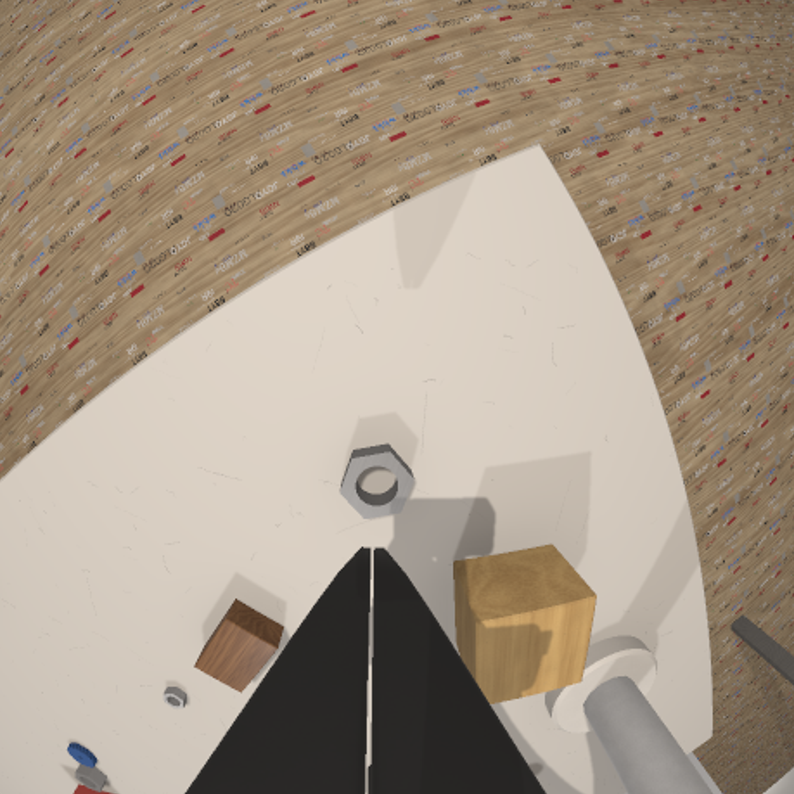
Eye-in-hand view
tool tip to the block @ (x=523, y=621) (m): 0.096
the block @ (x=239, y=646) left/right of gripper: left
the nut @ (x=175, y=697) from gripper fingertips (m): 0.244
